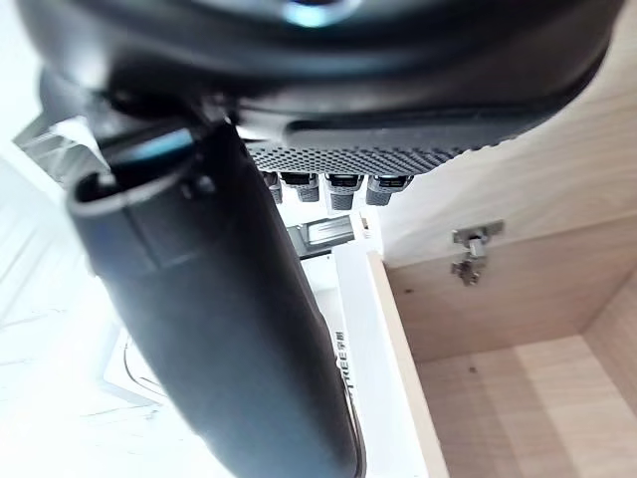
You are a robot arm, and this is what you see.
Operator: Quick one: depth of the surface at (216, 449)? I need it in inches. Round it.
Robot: 3 in
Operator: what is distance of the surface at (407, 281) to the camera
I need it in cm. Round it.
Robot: 36 cm
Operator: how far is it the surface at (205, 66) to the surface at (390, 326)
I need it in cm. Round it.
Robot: 27 cm
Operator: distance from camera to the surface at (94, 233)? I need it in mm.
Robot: 45 mm
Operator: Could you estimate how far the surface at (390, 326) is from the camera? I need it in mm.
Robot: 281 mm
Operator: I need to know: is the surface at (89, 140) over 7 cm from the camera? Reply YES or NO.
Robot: NO
